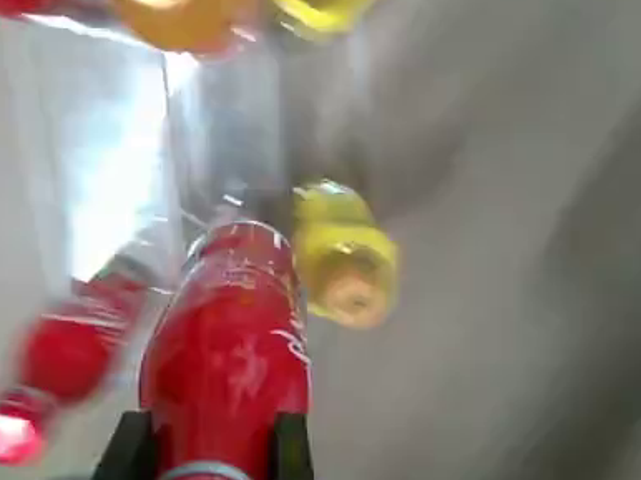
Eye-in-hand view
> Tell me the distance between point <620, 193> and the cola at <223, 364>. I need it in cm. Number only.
50.9
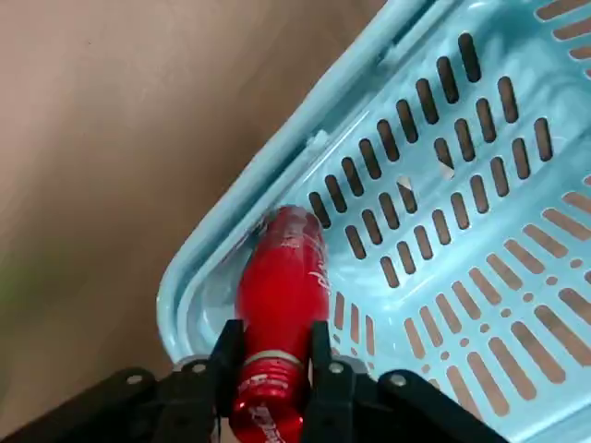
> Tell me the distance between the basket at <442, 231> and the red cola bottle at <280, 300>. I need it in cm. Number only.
22.1
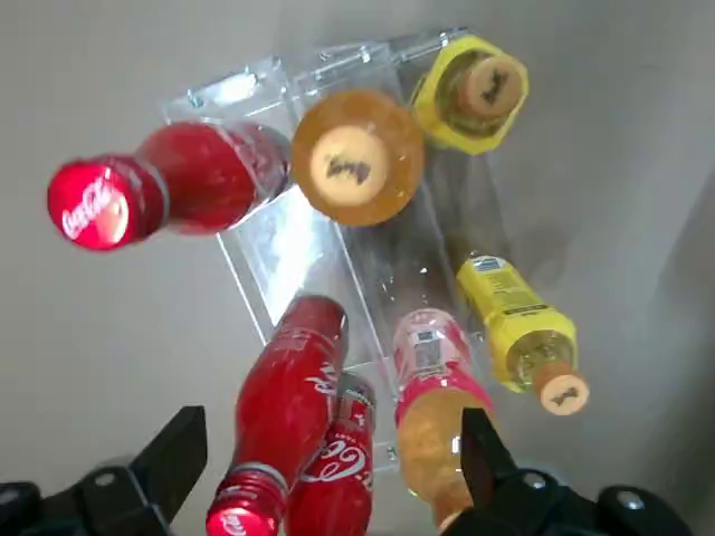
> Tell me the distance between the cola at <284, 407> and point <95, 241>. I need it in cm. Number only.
11.7
